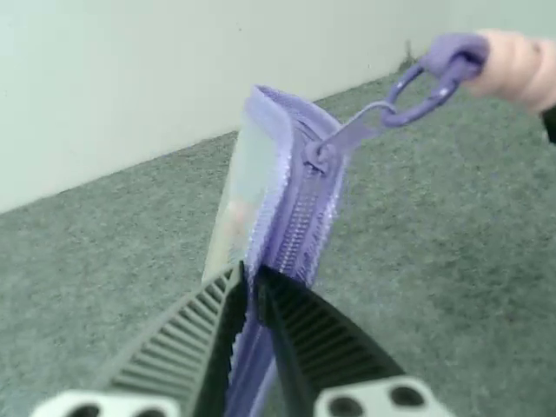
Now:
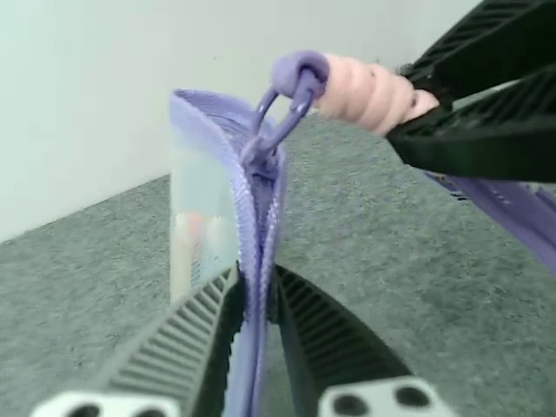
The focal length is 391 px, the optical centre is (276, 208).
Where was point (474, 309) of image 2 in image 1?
[486, 319]
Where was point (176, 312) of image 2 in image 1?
on the gripper
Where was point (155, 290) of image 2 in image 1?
[166, 272]
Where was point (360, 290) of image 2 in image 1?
[372, 289]
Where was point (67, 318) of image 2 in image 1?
[80, 293]
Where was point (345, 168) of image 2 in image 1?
[364, 156]
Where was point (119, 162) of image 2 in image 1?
[135, 134]
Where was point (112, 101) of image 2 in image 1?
[131, 71]
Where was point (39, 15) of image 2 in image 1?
out of view
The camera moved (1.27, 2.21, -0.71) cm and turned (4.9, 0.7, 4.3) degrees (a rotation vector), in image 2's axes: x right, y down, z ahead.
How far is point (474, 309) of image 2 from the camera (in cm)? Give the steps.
In image 1: (486, 319)
Lens distortion: small
Corrected for the turn = (486, 319) rotated by (-4.9, -0.7, -4.3) degrees = (495, 339)
Parallax in y = 339 − 309 = 30 px
Pixels from centre = 339 − 208 = 131 px
Depth = (focal length × move down − pixels from centre × move ahead) / parallax = (391 × 2.21 − 131 × (-0.71)) / 30 = (864.11 − (-93.01)) / 30 = 957.12 / 30 = 31.9 cm
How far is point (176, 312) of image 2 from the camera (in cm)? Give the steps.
In image 1: it moves with the camera, so can't triangulate
Estimated depth ≈ 10.1 cm
